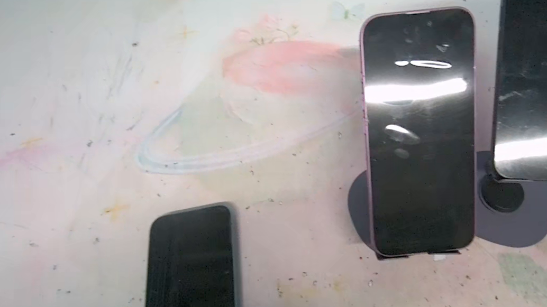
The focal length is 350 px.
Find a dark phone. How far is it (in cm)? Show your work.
Pixel: (192, 273)
Edge pixels: (146, 299), (236, 303)
Span in pixels = sqrt((236 - 146)**2 + (303 - 299)**2) = 90 px
Physical span ~ 7.4 cm
Depth = focal length * physical span / span in pixels = 350 * 7.4 / 90 = 28.8 cm
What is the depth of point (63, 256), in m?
0.312
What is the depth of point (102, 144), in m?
0.366
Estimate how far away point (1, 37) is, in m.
0.461
